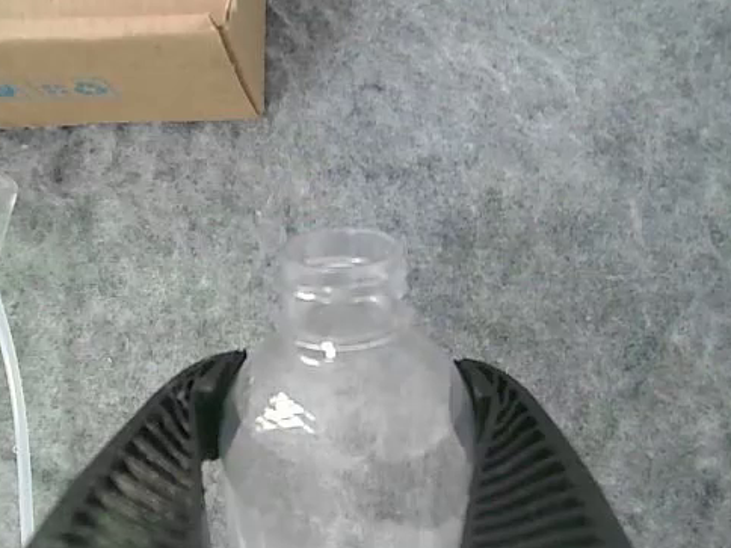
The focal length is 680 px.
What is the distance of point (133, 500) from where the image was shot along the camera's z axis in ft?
0.31

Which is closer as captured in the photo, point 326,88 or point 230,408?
point 230,408

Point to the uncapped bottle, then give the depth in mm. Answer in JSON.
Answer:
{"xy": [342, 424], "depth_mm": 122}

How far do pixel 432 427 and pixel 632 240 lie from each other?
0.303 feet

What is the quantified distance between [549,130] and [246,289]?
0.09m

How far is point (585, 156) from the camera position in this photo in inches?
7.36

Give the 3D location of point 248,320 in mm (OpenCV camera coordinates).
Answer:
(-32, 13, 188)

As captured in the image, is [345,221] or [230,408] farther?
[345,221]

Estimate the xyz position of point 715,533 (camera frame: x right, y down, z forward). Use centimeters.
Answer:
(8.8, 6.5, 17.5)

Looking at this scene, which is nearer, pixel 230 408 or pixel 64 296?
pixel 230 408

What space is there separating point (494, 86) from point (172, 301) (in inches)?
4.22

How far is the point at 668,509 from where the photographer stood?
0.578 ft

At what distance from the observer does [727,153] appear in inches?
7.29

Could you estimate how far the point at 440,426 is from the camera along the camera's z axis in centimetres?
12.3

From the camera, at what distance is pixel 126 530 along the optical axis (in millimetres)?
90

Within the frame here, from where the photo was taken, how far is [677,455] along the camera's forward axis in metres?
0.18

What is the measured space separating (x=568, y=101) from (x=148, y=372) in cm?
13.7

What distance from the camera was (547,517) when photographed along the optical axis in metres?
0.09
